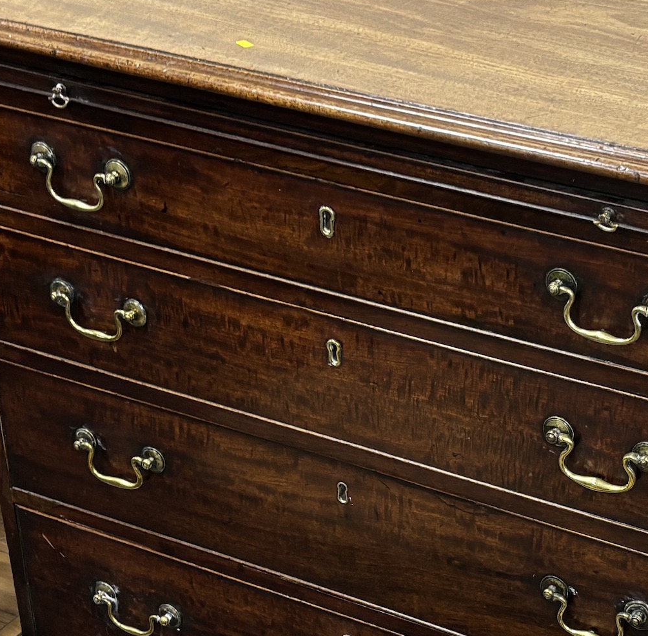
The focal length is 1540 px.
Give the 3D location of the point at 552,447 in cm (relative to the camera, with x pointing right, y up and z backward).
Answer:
(21, -12, -142)

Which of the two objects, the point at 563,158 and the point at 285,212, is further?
the point at 285,212

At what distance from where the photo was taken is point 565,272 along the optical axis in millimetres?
1324

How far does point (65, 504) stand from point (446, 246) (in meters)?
0.67

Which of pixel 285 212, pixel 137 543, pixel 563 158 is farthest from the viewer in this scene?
pixel 137 543

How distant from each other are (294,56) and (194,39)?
10cm

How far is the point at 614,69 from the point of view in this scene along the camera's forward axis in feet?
4.57

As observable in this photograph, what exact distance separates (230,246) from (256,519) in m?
0.33

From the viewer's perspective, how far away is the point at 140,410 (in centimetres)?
171

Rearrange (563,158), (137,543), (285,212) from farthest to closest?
(137,543) → (285,212) → (563,158)

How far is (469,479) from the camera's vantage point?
1488 millimetres

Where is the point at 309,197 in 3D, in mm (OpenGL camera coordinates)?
(-13, 111, -1451)

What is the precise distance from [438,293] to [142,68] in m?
0.34

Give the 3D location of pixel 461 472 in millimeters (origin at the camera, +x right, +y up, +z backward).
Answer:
(134, -150, -1491)

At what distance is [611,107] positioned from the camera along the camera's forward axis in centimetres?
131

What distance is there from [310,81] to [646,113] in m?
0.30

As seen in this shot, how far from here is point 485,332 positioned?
4.60ft

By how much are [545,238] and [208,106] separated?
350 millimetres

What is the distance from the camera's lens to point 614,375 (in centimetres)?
135

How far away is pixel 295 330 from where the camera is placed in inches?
60.3

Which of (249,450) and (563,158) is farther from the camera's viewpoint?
(249,450)

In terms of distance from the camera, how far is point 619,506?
4.62ft
